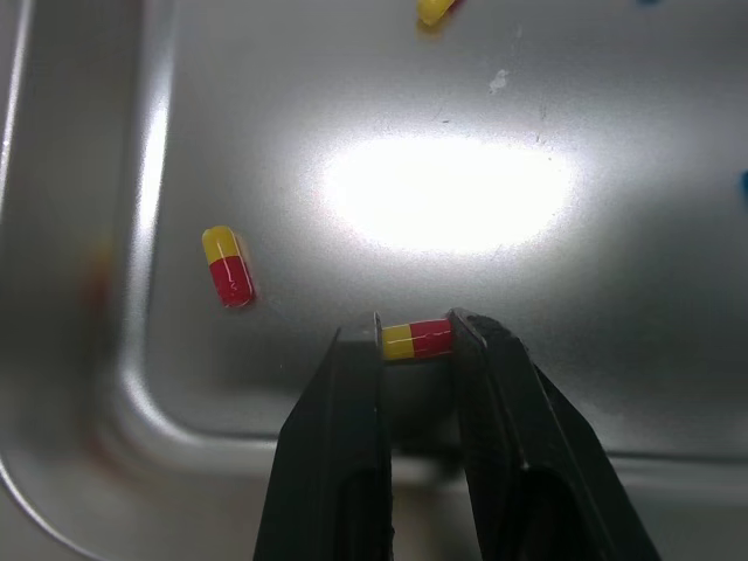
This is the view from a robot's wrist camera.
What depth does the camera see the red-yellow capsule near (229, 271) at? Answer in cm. Approximately 10.4 cm.
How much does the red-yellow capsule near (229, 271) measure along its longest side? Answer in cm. Approximately 1.9 cm.
